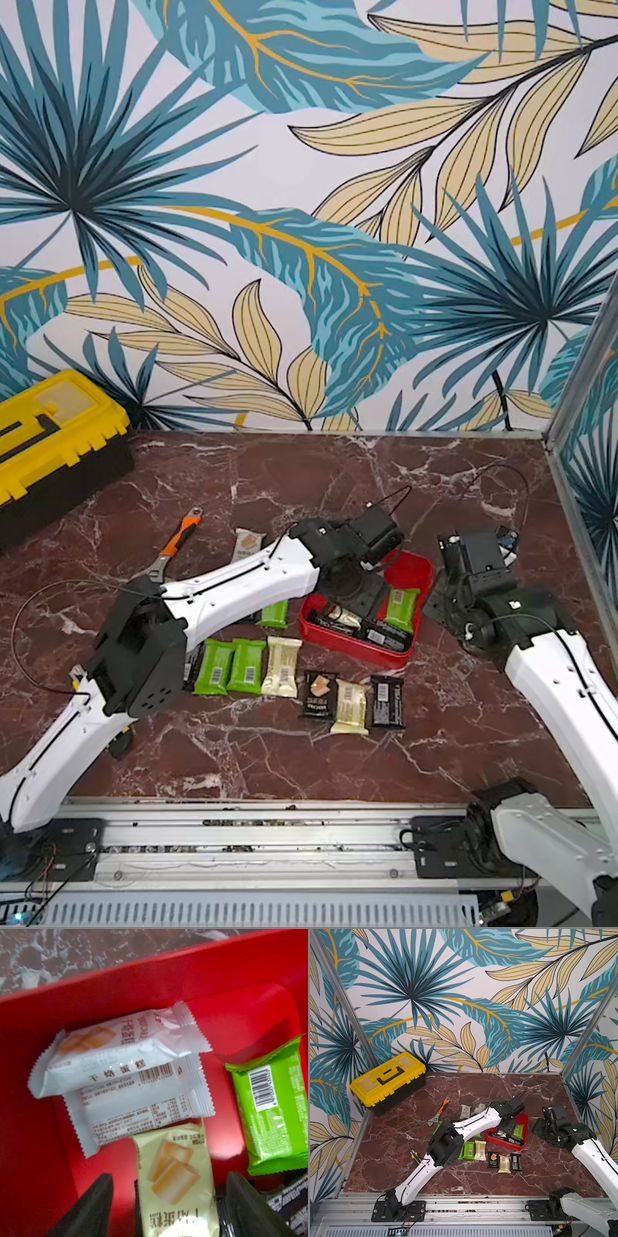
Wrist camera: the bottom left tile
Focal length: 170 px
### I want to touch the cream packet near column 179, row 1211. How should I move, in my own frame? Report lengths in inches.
0.2 right, then 0.8 down, then 0.2 back

